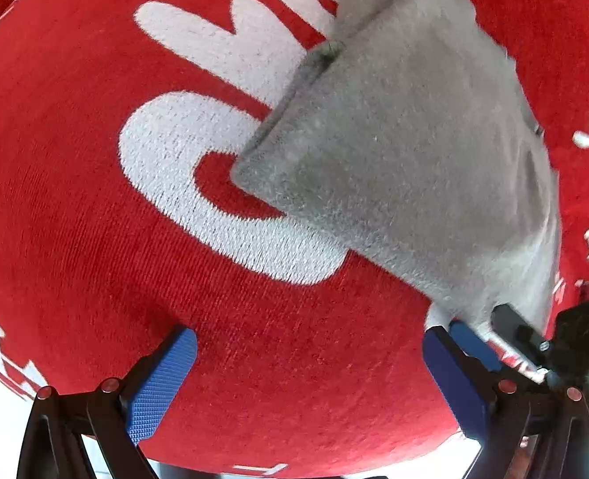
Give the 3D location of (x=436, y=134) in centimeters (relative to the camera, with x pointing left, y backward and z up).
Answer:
(-8.2, -13.5, 6.2)

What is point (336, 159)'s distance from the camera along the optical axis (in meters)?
0.12

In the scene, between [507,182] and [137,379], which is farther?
[507,182]

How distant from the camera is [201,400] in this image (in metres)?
0.12

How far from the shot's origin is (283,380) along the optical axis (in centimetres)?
13.3

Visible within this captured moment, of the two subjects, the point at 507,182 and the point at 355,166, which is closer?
the point at 355,166

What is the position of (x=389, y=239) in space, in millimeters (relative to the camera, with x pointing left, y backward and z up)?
(-47, -130, 0)

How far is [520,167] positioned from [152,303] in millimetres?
304

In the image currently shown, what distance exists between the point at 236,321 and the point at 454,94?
0.19 m

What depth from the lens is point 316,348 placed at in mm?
137

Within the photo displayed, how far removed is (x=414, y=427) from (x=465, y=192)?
21.1 centimetres

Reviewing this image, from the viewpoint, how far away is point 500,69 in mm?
181

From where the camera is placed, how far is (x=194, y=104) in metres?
0.10

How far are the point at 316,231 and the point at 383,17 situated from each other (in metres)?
0.13

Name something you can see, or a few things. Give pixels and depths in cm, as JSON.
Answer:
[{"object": "grey garment", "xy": [404, 159], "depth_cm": 12.8}, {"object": "red cloth", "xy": [85, 235], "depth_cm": 9.2}, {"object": "big white lettering", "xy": [184, 159], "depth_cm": 10.5}]

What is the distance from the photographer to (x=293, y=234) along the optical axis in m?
0.13

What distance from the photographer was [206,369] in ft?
0.39
